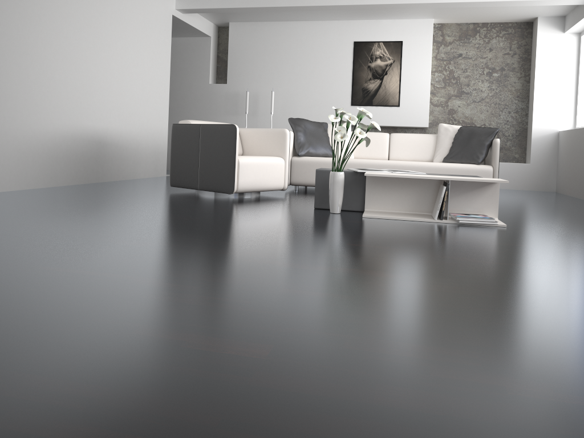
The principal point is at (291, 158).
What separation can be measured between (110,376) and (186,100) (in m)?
7.75

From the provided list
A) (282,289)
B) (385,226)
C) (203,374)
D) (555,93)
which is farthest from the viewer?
(555,93)

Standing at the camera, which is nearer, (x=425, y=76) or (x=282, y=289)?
(x=282, y=289)

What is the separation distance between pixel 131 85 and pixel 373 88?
143 inches

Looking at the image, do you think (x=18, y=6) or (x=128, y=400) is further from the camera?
(x=18, y=6)

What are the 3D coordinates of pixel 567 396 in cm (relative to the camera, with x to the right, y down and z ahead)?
(56, 48, 101)

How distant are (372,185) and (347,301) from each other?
232 centimetres

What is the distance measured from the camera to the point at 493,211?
368 cm

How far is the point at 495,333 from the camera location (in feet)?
4.44

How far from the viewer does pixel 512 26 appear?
755 centimetres

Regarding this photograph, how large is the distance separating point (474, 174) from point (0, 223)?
4.25 m

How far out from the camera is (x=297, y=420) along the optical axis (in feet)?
2.90

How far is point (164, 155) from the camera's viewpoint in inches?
275

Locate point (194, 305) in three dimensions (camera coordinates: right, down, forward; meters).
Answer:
(-0.29, 0.43, 1.49)

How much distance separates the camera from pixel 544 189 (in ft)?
23.7

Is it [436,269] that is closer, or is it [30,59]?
[436,269]

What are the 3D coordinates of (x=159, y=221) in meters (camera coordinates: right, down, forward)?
(-0.79, 0.38, 3.02)

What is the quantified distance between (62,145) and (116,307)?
3.95 meters

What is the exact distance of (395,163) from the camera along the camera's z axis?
210 inches

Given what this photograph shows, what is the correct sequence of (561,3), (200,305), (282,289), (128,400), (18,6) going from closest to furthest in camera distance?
(128,400), (200,305), (282,289), (18,6), (561,3)

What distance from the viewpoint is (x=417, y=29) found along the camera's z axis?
7.60 metres

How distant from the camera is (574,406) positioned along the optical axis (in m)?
0.98

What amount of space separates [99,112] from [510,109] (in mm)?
5792
